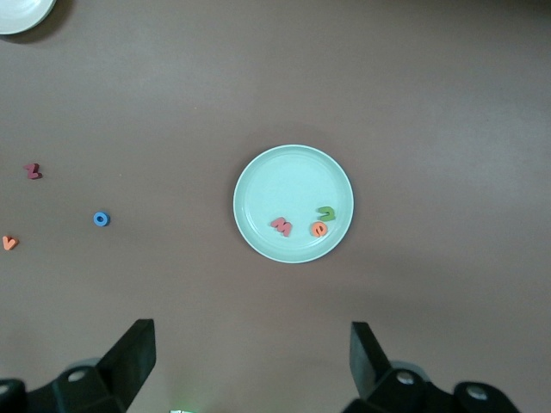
Could you check which is nearer to the camera, the spot at (204, 243) or the spot at (423, 394)? Answer in a sentence. Answer: The spot at (423, 394) is the nearer one.
